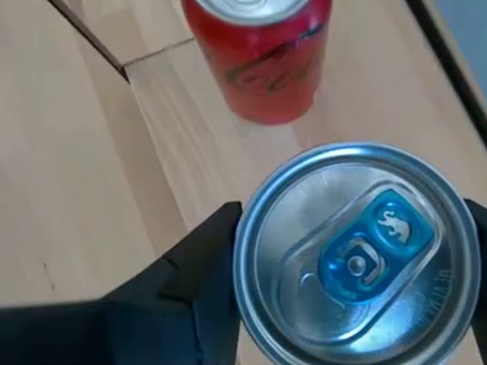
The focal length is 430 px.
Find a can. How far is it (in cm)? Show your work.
Location: (355, 257)
Edge pixels: (234, 267), (479, 267)
Span in pixels = 479 - 234 = 245 px
Real span: about 4.9 cm
Distance from the camera = focal length * real span / span in pixels = 430 * 4.9 / 245 = 8.6 cm
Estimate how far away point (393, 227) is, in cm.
8.5
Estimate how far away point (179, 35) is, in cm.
32.9
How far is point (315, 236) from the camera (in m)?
0.086
